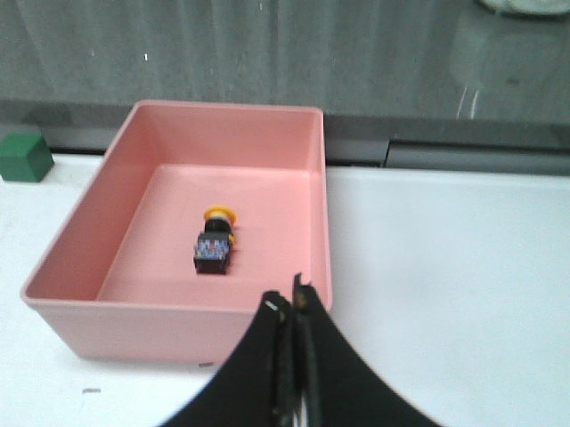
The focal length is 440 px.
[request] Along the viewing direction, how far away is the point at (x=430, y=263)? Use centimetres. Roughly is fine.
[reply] Estimated at 50 cm.
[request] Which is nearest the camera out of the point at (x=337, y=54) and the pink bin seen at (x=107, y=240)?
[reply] The pink bin seen at (x=107, y=240) sits closer.
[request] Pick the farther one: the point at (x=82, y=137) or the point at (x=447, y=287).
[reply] The point at (x=82, y=137).
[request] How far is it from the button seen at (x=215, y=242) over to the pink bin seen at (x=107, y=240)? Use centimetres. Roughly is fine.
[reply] Looks like 11 cm.
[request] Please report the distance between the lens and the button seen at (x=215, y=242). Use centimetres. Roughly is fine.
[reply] That's 47 cm.
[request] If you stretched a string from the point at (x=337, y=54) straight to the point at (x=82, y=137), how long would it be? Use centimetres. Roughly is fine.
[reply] Roughly 41 cm in a straight line.
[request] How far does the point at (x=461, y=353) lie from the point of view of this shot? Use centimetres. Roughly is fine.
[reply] Somewhere near 42 cm.
